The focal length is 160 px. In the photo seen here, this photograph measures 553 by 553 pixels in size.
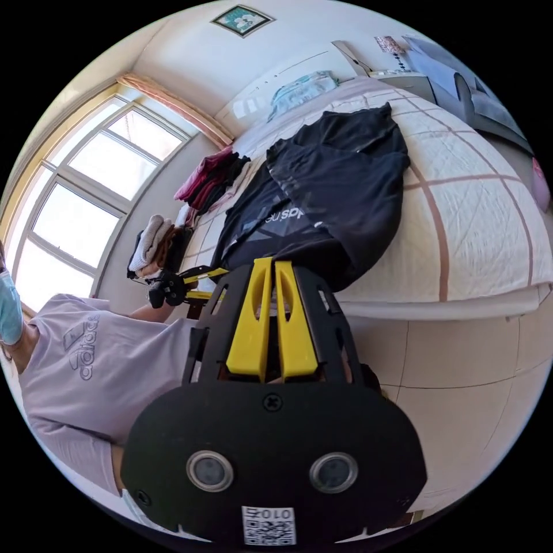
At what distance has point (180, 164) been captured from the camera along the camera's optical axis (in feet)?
4.741

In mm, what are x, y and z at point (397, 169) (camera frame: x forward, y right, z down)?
(187, 205, -191)

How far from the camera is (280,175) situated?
430mm

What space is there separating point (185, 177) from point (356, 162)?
2037 mm

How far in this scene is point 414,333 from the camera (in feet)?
1.798

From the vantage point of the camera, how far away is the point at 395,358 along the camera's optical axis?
1.863ft

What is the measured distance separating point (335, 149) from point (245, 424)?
1.679 feet

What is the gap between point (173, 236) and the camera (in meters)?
0.796

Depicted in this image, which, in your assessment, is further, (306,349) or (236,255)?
(236,255)

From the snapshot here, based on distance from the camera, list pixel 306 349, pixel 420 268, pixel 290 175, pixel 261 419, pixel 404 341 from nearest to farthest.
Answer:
pixel 261 419 → pixel 306 349 → pixel 420 268 → pixel 290 175 → pixel 404 341

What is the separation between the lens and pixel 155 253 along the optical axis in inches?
28.38

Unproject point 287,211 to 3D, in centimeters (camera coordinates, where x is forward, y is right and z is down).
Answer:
(36.8, 2.5, -17.1)

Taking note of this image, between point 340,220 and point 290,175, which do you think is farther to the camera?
point 290,175

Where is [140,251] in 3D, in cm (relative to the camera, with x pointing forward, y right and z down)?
(67.3, -72.9, -16.5)

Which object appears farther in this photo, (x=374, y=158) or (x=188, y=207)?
(x=188, y=207)

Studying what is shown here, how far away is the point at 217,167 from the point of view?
2.001 ft

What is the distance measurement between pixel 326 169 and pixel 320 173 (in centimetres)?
1.8

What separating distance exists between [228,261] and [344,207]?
346 millimetres

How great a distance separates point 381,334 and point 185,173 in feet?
7.862

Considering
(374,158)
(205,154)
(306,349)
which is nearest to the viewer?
(306,349)

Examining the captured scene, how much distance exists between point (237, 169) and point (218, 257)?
0.521 metres

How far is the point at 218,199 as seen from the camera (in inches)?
28.83

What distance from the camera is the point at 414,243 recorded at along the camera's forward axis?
0.576 feet
